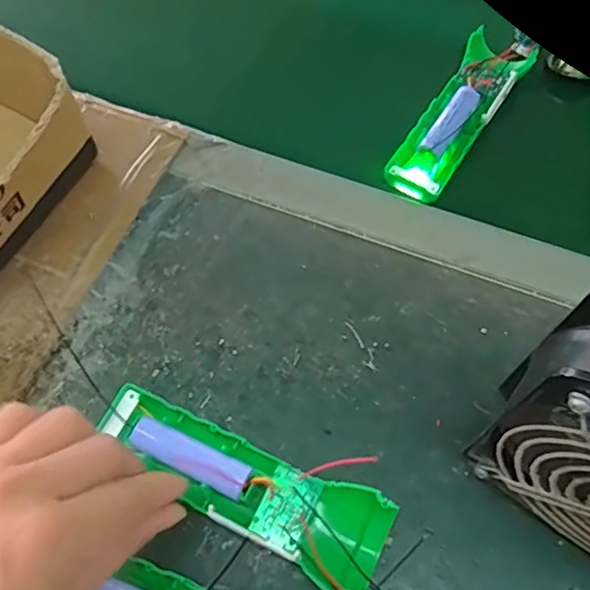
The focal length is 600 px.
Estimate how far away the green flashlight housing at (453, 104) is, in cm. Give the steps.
Edge pixels: (517, 29), (399, 192)
True size ≈ 14.4 cm
Size in pixels = √((517 − 399)² + (192 − 29)²) = 201 px
Depth = focal length × true size / size in pixels = 600 × 14.4 / 201 = 43.0 cm
